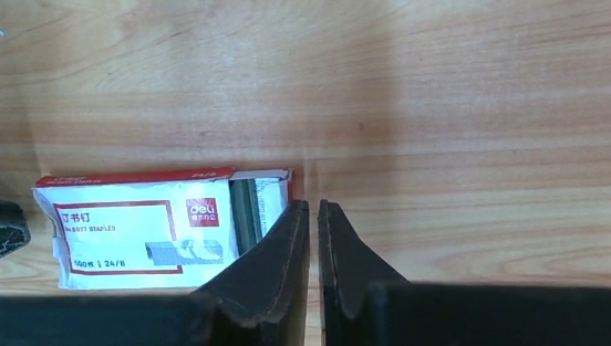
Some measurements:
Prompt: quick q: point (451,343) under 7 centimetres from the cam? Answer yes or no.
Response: yes

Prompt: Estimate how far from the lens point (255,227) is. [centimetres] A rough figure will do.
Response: about 15 centimetres

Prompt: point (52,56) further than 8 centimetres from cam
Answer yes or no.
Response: yes

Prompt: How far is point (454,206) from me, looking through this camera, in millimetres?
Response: about 155 millimetres

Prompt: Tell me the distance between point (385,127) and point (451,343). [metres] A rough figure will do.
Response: about 0.12 metres

